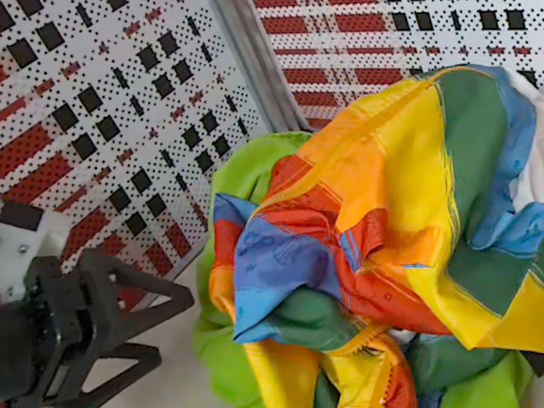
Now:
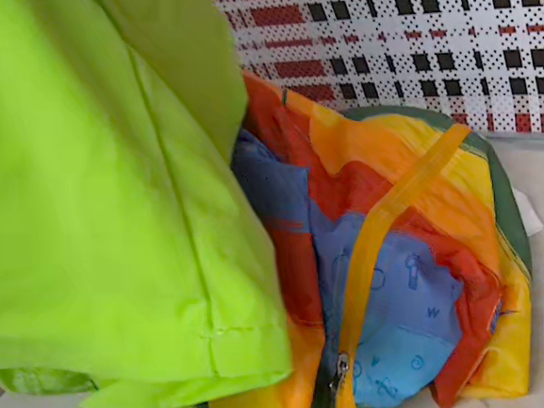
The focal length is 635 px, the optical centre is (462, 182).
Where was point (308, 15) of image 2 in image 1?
[391, 24]
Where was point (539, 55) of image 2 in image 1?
out of view
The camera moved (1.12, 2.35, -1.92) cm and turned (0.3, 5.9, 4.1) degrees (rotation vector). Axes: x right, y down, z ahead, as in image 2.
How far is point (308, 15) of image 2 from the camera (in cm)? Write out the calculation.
Match in image 1: (391, 24)
Lens distortion: small, but non-square pixels can throw off triangulation
Estimated depth ≈ 72.7 cm
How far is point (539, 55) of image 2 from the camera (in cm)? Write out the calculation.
Match in image 1: out of view, so can't triangulate
Estimated depth ≈ 66.7 cm
